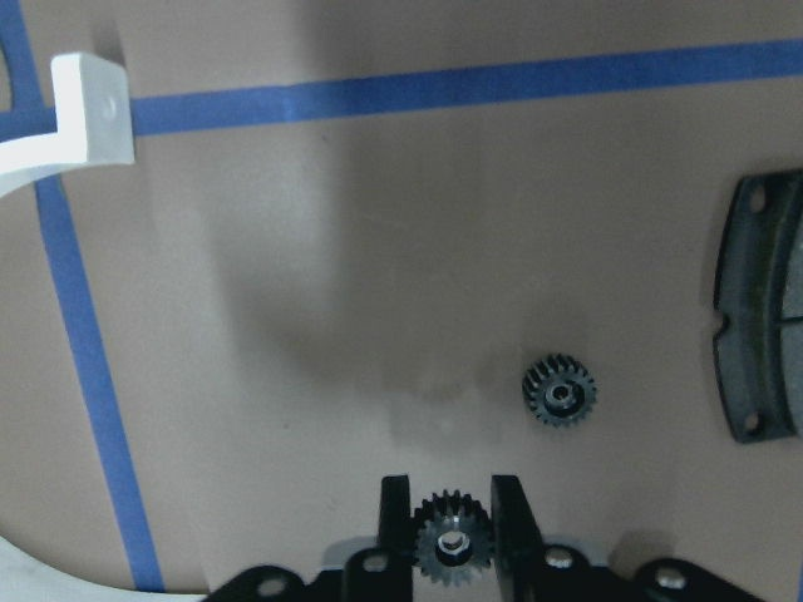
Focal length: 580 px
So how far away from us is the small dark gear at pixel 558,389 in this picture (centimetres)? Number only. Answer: 18.8
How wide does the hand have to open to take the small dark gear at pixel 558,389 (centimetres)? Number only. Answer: 2.1
